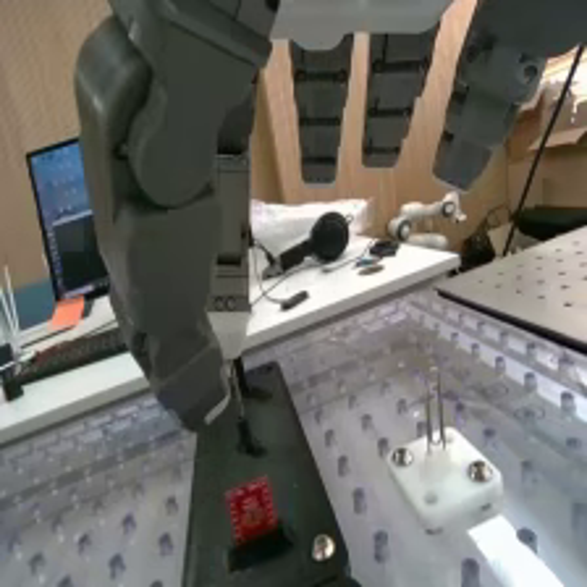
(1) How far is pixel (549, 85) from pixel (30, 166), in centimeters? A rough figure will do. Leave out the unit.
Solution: 318
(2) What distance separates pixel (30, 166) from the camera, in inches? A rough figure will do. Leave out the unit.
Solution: 37
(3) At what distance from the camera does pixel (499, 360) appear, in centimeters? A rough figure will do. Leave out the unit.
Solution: 24
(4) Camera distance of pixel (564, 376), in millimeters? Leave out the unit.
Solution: 212
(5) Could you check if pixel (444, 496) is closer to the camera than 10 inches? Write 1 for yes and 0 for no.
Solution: 1
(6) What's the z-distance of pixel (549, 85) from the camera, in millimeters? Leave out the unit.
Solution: 2612
